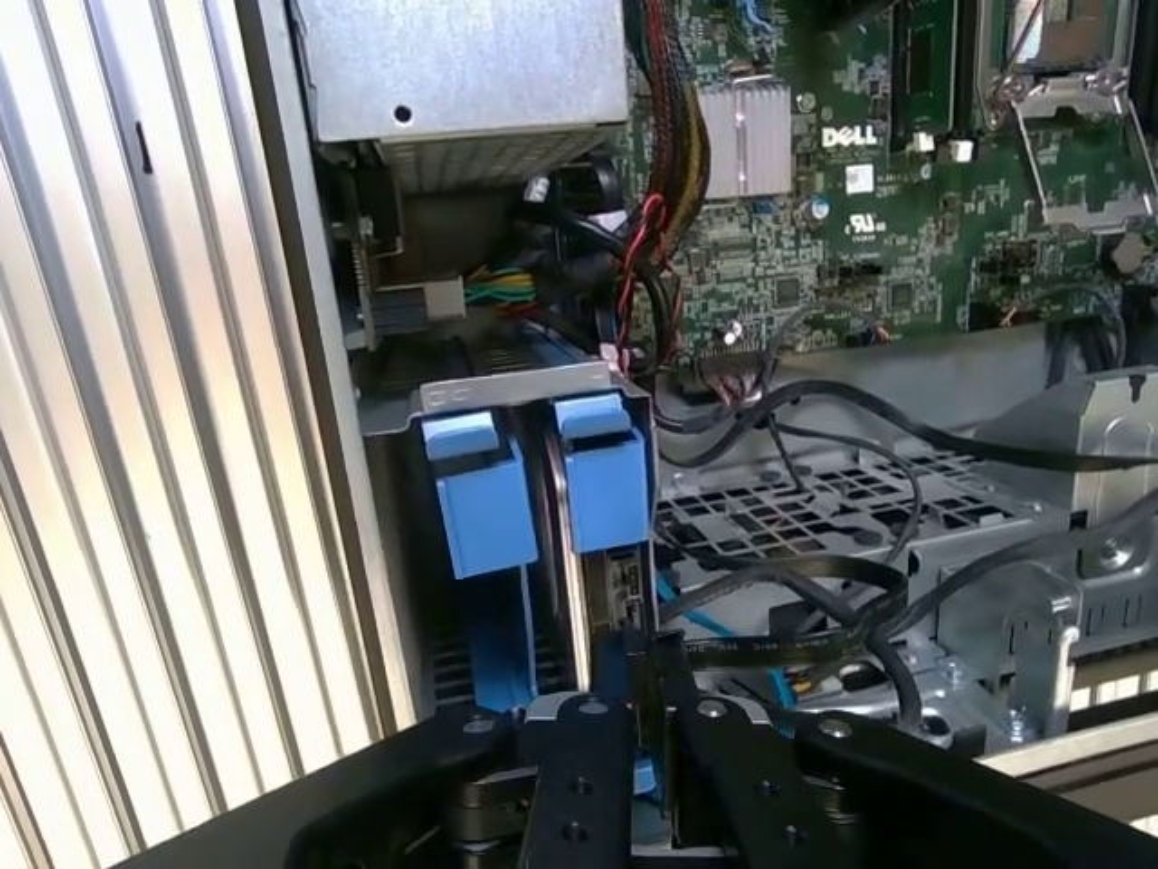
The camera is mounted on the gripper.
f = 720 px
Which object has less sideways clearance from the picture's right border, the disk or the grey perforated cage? the grey perforated cage
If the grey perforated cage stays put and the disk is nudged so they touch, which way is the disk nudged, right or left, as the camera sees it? right
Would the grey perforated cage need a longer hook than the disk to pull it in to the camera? yes
